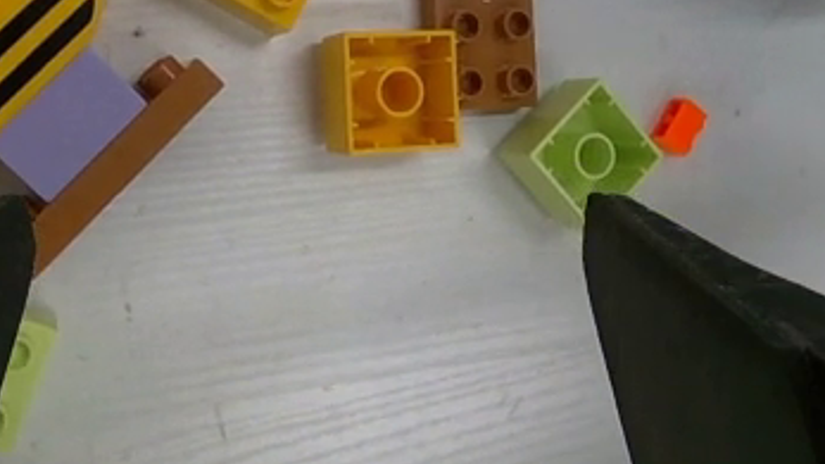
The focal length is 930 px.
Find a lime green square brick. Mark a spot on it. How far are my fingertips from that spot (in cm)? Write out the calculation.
Where the fingertips would meet: pixel (300, 215), depth: about 14.9 cm
Lime green square brick: pixel (576, 146), depth: about 26.2 cm
Ahead = object depth - fingertip depth = 26.2 - 14.9 = 11.3 cm
Right of the fingertips: about 7.3 cm
Down from the fingertips: about -0.7 cm
Straight-line distance = sqrt(ahead^2 + right^2 + down^2) = sqrt(11.3^2 + 7.3^2 + (-0.7)^2) = 13.5 cm
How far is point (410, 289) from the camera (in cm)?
26.8
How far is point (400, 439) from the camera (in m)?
0.267
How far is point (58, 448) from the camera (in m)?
0.238
